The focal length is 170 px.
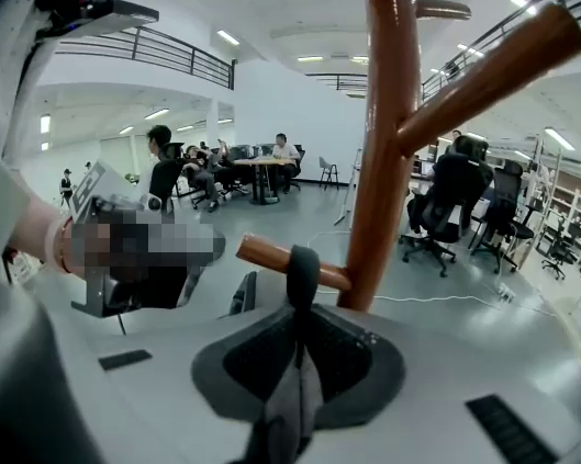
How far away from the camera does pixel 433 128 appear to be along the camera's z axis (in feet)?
0.251

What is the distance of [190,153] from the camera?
2.521 meters

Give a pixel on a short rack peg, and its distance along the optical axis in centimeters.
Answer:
(264, 256), 11.7 centimeters

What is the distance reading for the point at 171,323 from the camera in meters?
0.891

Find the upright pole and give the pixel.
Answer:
[384, 151]

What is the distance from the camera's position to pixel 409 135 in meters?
0.092

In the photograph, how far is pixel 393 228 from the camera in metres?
0.131

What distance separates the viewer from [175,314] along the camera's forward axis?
94.7cm

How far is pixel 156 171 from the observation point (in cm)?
122.7
